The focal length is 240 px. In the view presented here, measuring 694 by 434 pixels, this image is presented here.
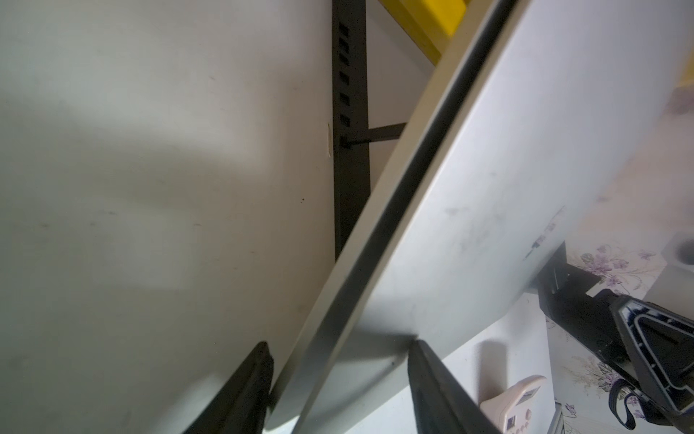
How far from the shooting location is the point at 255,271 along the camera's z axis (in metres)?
0.11

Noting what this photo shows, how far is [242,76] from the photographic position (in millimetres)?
114

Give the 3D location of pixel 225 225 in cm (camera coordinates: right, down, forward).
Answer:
(-5.0, 0.5, 10.4)

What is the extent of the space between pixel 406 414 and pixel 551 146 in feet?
0.62

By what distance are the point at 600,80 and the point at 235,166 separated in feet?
0.41

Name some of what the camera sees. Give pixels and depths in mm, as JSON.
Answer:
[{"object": "black stand", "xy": [351, 150], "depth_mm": 157}]

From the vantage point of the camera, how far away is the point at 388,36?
207 mm

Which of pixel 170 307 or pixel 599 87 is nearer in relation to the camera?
pixel 599 87

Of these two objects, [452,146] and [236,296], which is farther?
[236,296]

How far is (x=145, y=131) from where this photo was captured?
0.286ft

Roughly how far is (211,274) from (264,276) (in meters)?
0.02

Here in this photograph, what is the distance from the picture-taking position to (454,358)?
237 mm

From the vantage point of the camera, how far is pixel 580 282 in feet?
0.92

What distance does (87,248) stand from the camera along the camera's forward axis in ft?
0.25

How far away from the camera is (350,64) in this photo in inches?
6.43

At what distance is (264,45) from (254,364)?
134 millimetres

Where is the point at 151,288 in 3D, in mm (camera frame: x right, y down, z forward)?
(-68, 24, 86)

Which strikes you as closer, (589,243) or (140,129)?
(140,129)
